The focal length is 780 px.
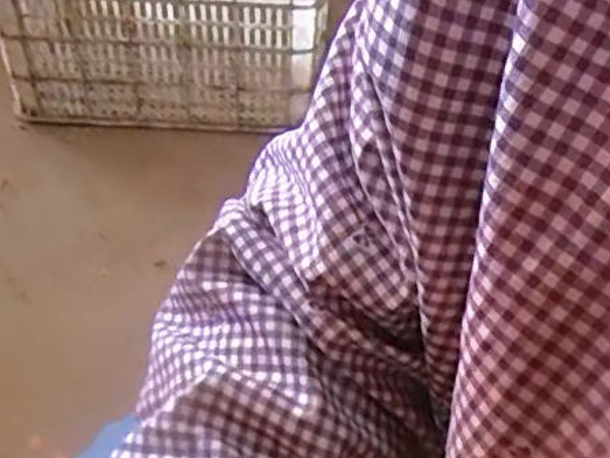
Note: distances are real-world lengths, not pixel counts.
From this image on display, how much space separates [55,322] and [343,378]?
2.405 ft

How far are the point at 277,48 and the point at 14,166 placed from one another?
41.4 cm

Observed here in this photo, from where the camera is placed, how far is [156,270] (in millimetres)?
1016

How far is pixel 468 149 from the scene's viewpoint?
22.2 centimetres

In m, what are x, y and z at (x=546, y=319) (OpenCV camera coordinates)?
(0.064, 0.024, 0.206)

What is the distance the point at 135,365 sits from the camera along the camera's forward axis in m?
0.954

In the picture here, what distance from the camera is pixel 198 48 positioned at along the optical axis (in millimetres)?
1106

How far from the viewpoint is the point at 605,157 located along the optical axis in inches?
7.45

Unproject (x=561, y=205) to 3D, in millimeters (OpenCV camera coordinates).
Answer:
(65, -6, 196)

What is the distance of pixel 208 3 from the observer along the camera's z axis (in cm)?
104.4

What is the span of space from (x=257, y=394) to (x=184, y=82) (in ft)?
3.088

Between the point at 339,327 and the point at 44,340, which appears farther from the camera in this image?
the point at 44,340

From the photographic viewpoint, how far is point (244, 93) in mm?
1168

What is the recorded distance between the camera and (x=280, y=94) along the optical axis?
3.787ft

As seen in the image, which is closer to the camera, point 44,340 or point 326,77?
point 326,77

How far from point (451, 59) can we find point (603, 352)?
8.6 centimetres

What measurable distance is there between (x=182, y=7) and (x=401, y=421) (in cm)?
84.1

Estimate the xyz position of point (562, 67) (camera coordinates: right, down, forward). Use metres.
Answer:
(0.061, -0.038, 0.182)

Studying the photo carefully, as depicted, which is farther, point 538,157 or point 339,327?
point 339,327

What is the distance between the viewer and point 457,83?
0.685 ft

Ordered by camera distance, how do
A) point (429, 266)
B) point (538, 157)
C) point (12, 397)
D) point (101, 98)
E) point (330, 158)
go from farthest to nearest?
point (101, 98), point (12, 397), point (330, 158), point (429, 266), point (538, 157)

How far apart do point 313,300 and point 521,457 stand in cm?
9.8

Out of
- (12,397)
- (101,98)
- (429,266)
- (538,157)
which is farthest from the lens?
(101,98)
